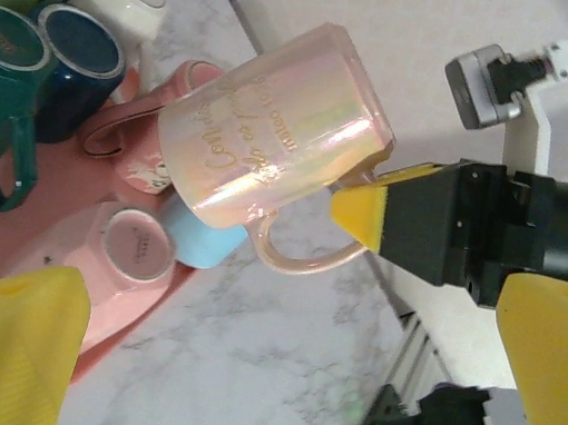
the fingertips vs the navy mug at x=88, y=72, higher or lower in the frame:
lower
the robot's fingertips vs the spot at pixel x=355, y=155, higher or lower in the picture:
lower
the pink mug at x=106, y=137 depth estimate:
38.9cm
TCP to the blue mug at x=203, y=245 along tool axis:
23.6cm
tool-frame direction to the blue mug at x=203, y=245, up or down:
down
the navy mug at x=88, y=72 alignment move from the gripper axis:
left: 15.7cm, down: 3.4cm
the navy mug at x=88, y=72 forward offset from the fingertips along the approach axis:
24.6cm
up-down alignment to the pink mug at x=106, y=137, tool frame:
down: 10.4cm
